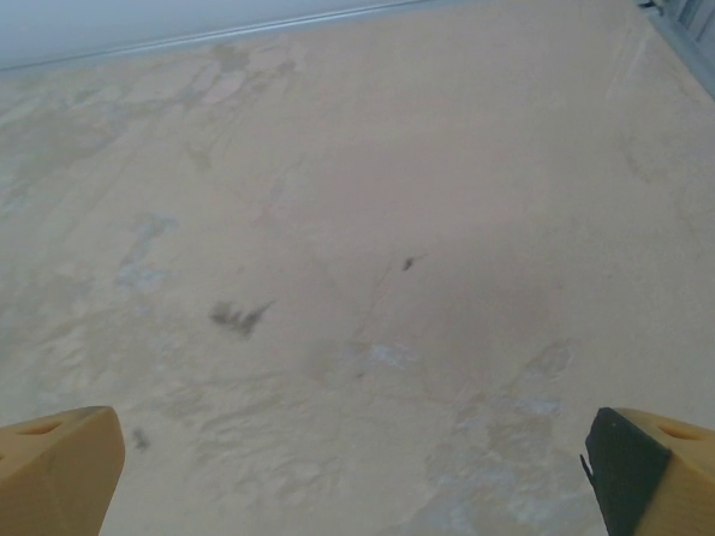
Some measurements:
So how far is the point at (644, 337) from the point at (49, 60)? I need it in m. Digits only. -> 0.511
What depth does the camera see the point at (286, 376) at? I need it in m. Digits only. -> 0.238
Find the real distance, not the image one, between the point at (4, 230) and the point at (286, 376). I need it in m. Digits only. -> 0.227
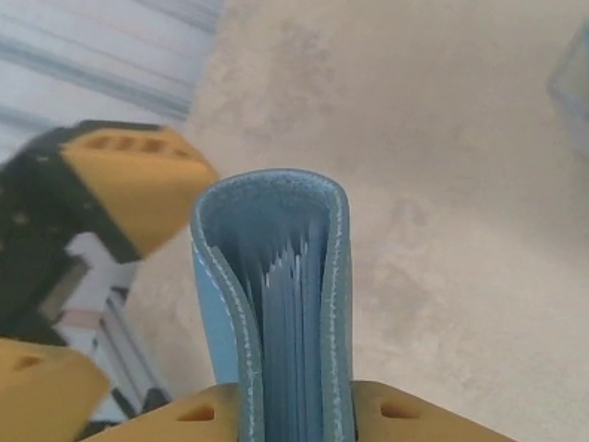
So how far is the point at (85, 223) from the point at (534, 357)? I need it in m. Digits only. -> 0.211
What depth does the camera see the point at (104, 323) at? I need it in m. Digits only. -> 0.765
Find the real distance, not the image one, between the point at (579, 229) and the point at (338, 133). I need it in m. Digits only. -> 0.208
